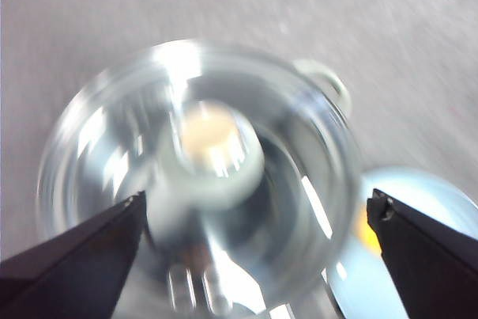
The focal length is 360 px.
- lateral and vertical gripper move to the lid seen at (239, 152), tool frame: left: 0.012 meters; down: 0.026 meters
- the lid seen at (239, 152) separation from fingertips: 0.107 meters
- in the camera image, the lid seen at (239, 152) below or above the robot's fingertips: above
